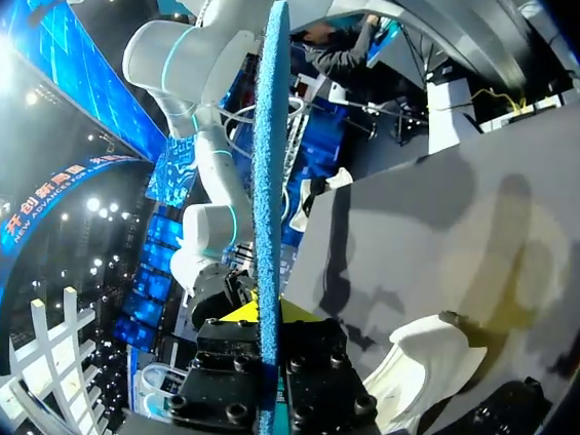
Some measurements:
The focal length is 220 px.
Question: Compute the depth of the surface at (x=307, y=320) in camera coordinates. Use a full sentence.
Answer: The estimated depth of the surface at (x=307, y=320) from the camera is 8.7 centimeters.

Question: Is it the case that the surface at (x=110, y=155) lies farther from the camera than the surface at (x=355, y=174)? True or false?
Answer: true

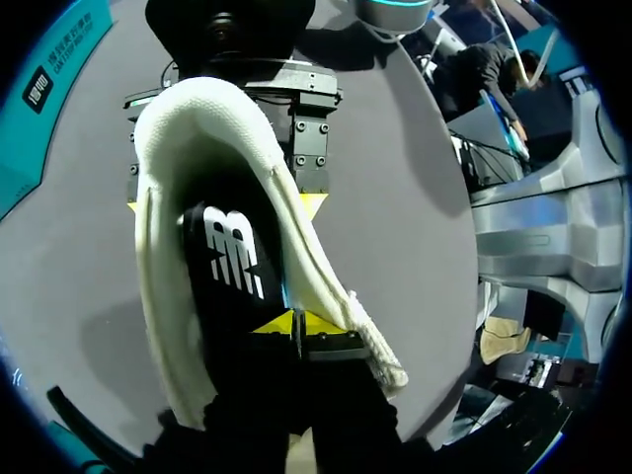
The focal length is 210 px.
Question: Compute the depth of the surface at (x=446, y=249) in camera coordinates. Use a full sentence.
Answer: The estimated depth of the surface at (x=446, y=249) from the camera is 23.7 centimeters.

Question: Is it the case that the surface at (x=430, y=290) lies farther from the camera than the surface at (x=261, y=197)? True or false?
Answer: true

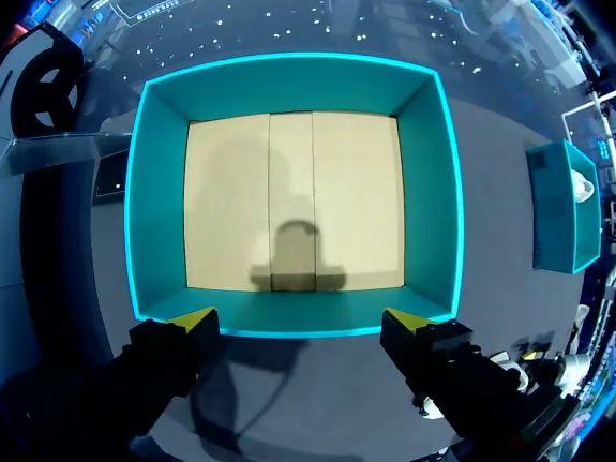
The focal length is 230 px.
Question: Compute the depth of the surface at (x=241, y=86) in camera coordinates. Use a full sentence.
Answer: The estimated depth of the surface at (x=241, y=86) from the camera is 24.3 centimeters.

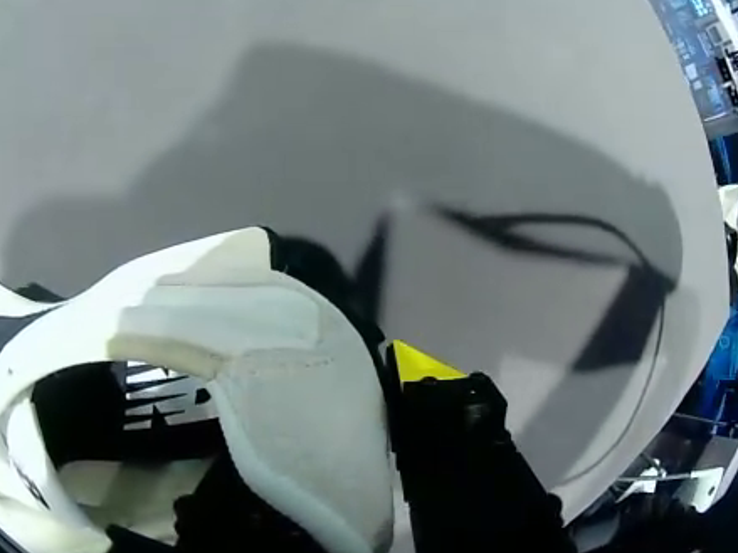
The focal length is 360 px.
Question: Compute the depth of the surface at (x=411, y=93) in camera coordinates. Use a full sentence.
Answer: The estimated depth of the surface at (x=411, y=93) from the camera is 20.7 centimeters.

